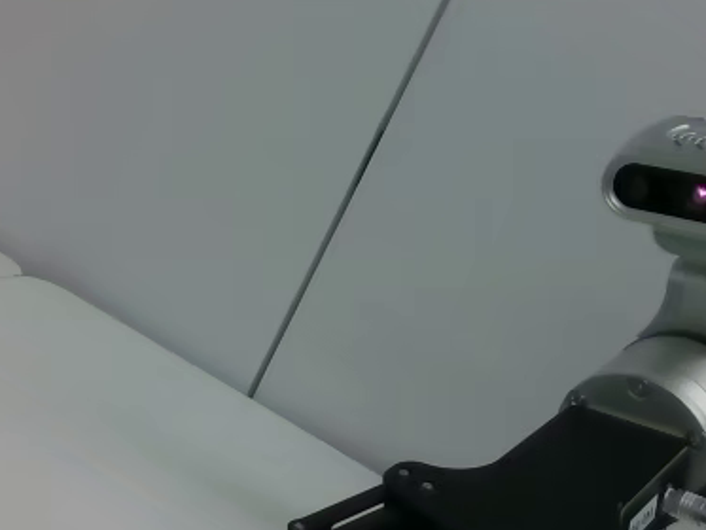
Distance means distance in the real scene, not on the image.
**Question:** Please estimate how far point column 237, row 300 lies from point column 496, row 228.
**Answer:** about 19.6 cm

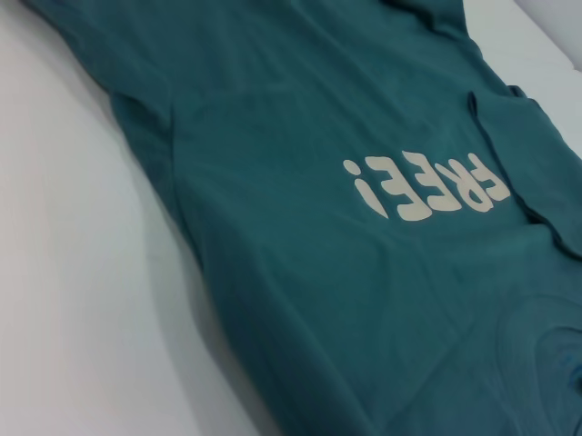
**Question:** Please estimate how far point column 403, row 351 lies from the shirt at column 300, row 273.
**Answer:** about 6.3 cm

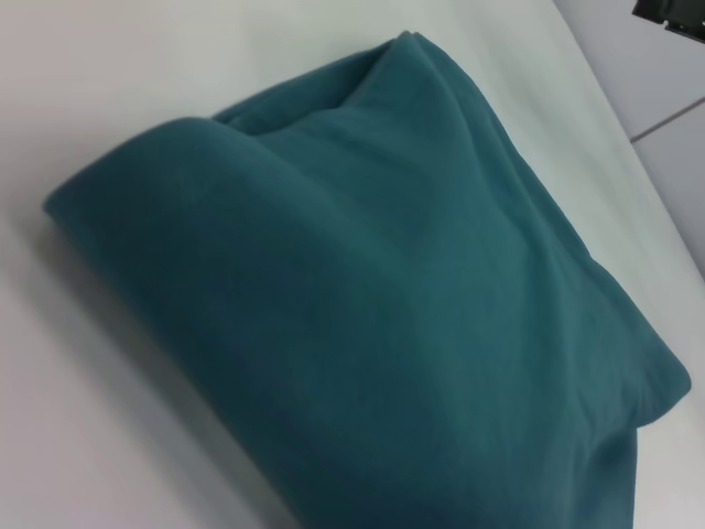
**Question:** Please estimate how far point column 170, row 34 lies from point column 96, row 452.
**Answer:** about 15.8 cm

